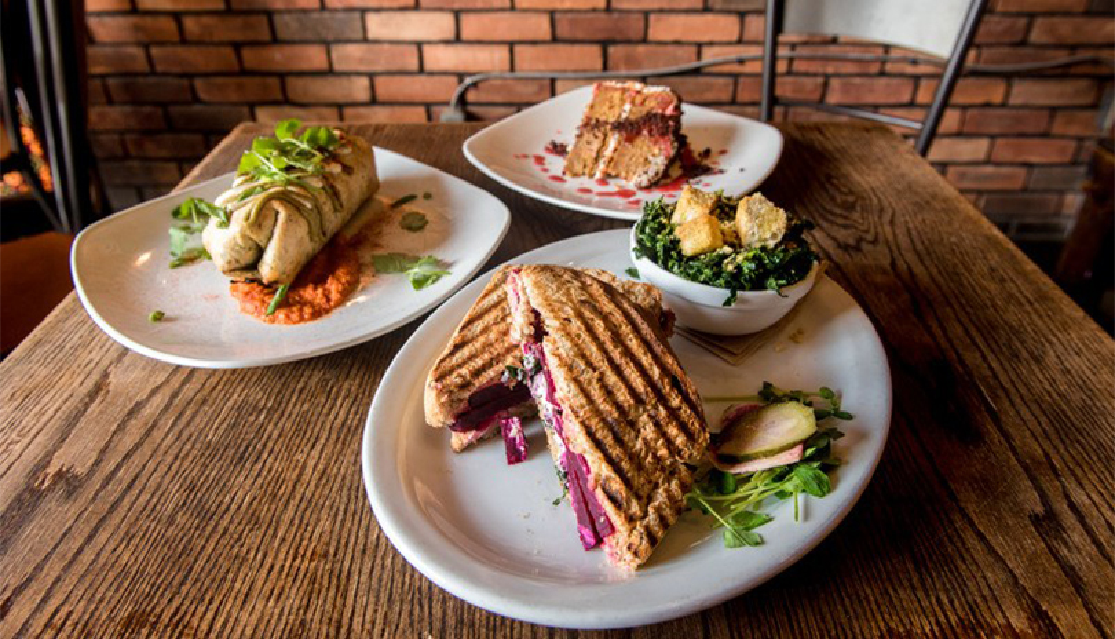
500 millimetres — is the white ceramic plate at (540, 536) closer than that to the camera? Yes
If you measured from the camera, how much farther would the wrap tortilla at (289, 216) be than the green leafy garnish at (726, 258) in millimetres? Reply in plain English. The wrap tortilla at (289, 216) sits 98 millimetres further back.
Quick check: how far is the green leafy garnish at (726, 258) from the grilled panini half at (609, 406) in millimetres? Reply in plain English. Close to 142 millimetres.
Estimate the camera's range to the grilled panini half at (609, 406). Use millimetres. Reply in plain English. It's 396 millimetres away.
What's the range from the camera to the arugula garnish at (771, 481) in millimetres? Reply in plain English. Depth: 387 millimetres.
